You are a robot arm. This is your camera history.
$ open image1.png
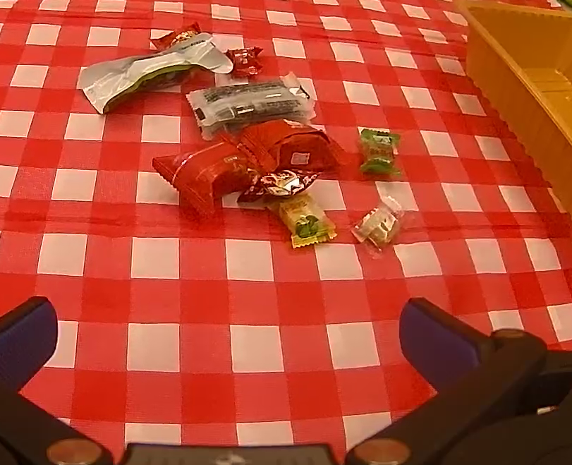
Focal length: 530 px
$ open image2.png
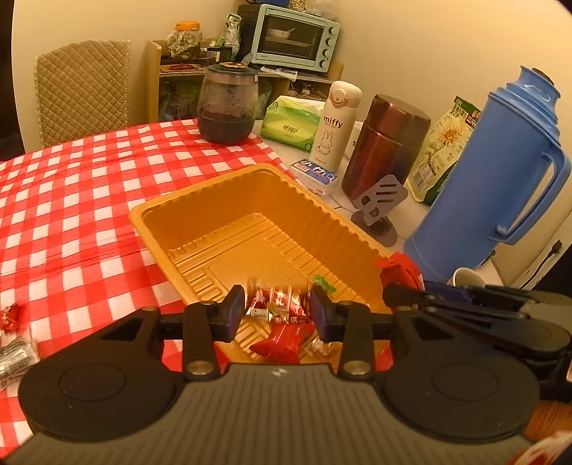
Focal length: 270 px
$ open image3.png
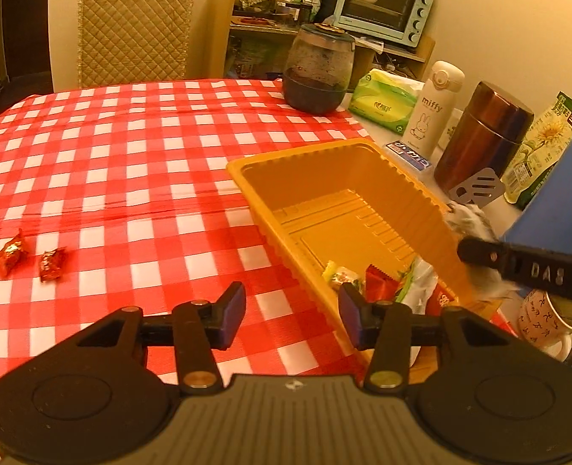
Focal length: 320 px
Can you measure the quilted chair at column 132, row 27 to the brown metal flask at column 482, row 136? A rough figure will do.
approximately 110 centimetres
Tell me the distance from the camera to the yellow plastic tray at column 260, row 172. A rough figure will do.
approximately 33 centimetres
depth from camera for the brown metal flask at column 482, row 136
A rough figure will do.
approximately 40 centimetres
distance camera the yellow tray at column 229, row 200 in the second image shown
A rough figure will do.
approximately 35 centimetres
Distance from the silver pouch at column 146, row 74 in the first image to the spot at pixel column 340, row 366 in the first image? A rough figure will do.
approximately 24 centimetres
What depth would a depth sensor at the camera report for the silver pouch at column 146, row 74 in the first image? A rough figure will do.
approximately 36 centimetres
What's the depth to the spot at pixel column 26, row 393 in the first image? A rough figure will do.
approximately 24 centimetres
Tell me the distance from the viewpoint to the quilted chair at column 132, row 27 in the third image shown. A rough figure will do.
approximately 84 centimetres
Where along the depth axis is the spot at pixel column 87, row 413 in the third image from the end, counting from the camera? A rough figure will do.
approximately 24 centimetres
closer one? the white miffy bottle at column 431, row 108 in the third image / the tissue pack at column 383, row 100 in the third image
the white miffy bottle
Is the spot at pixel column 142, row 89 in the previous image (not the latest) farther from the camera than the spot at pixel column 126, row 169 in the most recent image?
yes
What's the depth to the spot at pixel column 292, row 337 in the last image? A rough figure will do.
approximately 27 centimetres
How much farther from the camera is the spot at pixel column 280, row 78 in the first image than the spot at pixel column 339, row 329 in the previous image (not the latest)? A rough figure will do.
33 centimetres
